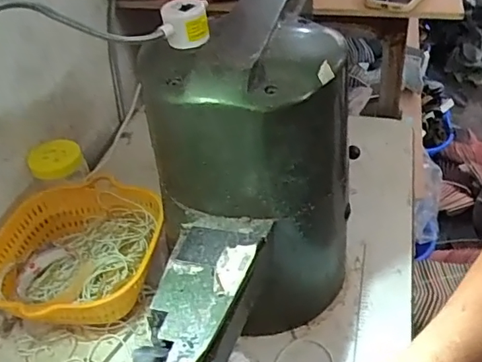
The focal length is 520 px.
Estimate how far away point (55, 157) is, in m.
0.72
